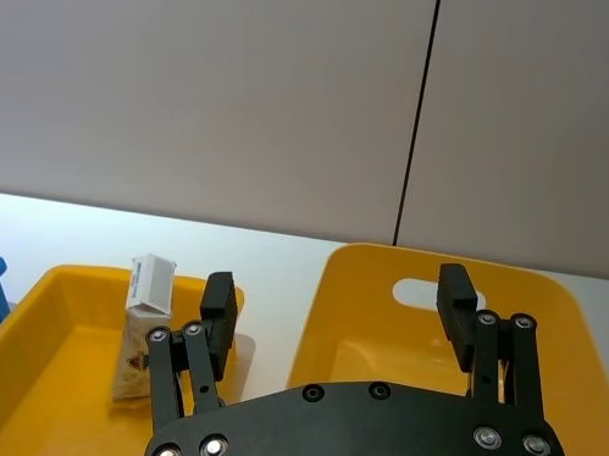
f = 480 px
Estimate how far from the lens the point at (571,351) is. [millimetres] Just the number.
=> 363
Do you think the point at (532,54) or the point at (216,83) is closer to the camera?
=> point at (532,54)
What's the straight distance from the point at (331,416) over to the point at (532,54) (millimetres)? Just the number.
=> 421
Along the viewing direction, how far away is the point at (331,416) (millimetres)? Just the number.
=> 118
